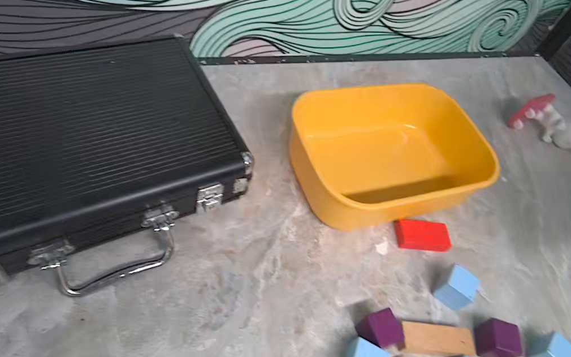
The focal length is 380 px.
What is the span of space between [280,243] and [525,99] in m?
0.562

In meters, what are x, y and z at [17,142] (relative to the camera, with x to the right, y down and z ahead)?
(-0.237, -0.028, 0.329)

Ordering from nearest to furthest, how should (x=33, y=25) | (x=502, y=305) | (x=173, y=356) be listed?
1. (x=173, y=356)
2. (x=502, y=305)
3. (x=33, y=25)

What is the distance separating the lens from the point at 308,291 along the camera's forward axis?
0.384 m

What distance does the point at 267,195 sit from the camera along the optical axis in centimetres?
44.0

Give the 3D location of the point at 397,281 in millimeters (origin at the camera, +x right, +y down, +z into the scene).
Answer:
(122, 107, 417)

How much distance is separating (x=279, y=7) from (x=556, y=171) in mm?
481

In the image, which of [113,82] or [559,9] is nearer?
[113,82]

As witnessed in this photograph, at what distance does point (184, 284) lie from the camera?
1.168 ft

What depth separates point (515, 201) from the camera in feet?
1.760

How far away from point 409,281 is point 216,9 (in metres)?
0.424

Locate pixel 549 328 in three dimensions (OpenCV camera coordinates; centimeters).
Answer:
(29.6, 16.0, 42.9)

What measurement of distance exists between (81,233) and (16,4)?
301 mm

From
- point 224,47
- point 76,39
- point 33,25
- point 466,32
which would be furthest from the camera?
point 466,32

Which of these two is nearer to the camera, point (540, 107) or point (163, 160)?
point (163, 160)

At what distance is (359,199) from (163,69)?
0.268 m

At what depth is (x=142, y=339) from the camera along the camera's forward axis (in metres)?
0.320

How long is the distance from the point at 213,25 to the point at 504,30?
59.3cm

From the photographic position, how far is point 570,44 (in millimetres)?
831

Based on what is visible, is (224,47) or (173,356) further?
(224,47)

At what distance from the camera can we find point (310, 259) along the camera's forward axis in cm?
40.5

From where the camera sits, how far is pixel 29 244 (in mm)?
291

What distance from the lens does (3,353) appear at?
28.8cm
